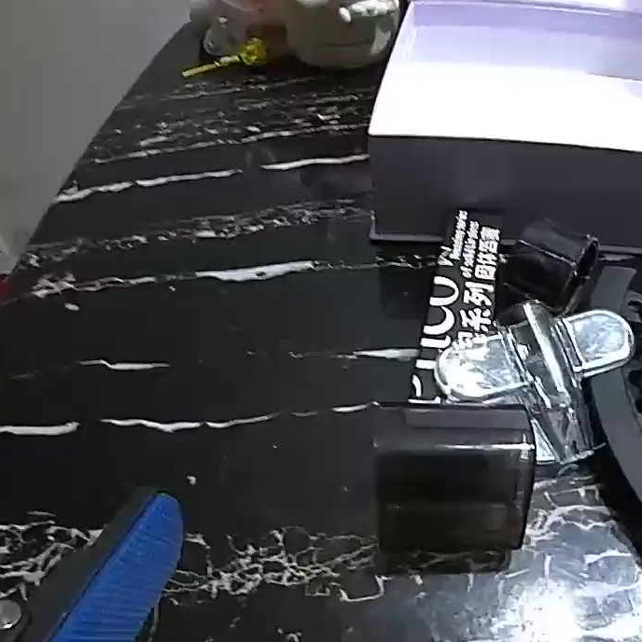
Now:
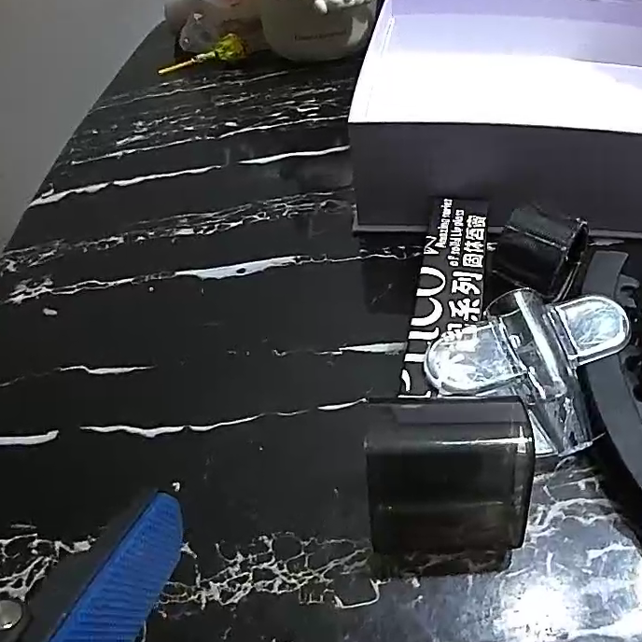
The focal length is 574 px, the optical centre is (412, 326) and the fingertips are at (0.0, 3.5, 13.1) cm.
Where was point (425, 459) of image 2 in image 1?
[432, 462]
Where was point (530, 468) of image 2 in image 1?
[531, 474]
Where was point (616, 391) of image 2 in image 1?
[618, 403]
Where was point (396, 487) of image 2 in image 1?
[403, 488]
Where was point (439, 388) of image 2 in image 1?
[447, 394]
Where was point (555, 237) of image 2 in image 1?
[565, 252]
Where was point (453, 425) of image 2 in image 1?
[460, 430]
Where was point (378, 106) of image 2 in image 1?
[398, 118]
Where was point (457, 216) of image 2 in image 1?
[472, 228]
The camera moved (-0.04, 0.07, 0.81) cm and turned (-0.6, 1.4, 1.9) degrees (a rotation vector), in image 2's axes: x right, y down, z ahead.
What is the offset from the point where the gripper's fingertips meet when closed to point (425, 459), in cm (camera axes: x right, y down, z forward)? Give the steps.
Match in image 1: (432, 462)
Lens distortion: small
With the camera's turn undone = (432, 462) rotated by (0.6, -1.4, -1.9) degrees = (422, 455)
Shift in y = 455 - 459 = -4 px, too small to triangulate
Depth by eye ≈ 14.2 cm
Right of the camera = (x - centre x) · depth / focal length = (425 - 412) · 14.2 / 574 = 0.3 cm
Down from the camera = (y - centre y) · depth / focal length = (459 - 326) · 14.2 / 574 = 3.3 cm
From the fingertips = (right, down, depth) - fingertips = (0.3, 3.3, 14.2) - (0.0, 3.5, 13.1) = (0.3, -0.2, 1.1) cm
Between the fingers? maybe
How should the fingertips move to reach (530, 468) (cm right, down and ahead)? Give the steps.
Match in image 1: (531, 474)
Lens distortion: small
With the camera's turn undone = (531, 474) rotated by (0.6, -1.4, -1.9) degrees = (521, 463)
Shift in x = 521 - 530 = -9 px, too small to triangulate
Depth by eye ≈ 14.5 cm
Right of the camera ≈ 3.1 cm
Down from the camera ≈ 3.7 cm
From the fingertips = (right, down, depth) - fingertips = (3.1, 3.7, 14.5) - (0.0, 3.5, 13.1) = (3.1, 0.2, 1.4) cm
Between the fingers? maybe
